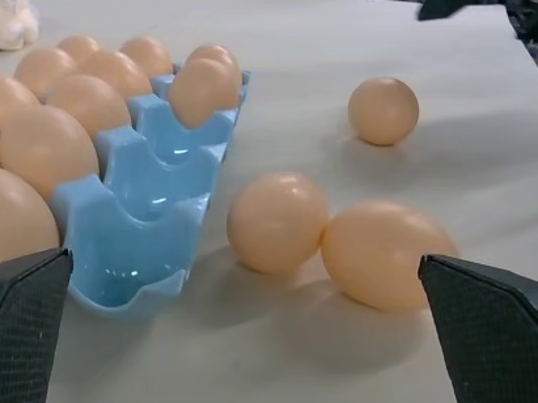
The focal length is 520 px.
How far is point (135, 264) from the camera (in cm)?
18.7
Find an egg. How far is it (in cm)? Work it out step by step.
Pixel: (375, 244)
Opposite edges: (356, 300), (411, 208)
Apparent size = √((411 − 356)² + (300 − 208)²) = 107 px
Actual size ≈ 3.9 cm
Depth = focal length × actual size ÷ apparent size = 520 × 3.9 ÷ 107 = 19.0 cm
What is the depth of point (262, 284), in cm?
20.0
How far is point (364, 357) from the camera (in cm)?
16.7
